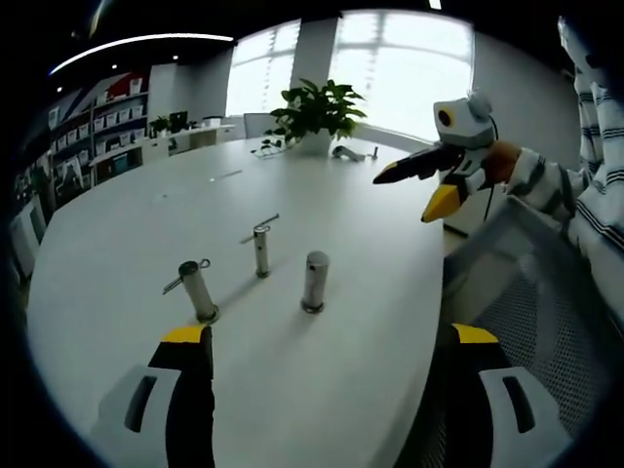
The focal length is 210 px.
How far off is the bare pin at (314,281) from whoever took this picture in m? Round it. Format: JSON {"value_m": 0.18}
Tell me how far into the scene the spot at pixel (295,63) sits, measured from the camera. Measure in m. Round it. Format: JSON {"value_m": 2.20}
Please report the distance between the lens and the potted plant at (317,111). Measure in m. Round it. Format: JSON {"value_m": 0.76}
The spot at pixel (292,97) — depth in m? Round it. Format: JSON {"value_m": 0.75}
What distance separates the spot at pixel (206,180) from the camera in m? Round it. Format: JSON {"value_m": 0.49}
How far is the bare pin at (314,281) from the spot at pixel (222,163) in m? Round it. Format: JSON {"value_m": 0.66}
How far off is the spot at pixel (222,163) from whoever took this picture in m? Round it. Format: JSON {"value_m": 0.64}
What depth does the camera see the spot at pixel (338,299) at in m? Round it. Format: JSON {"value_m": 0.22}
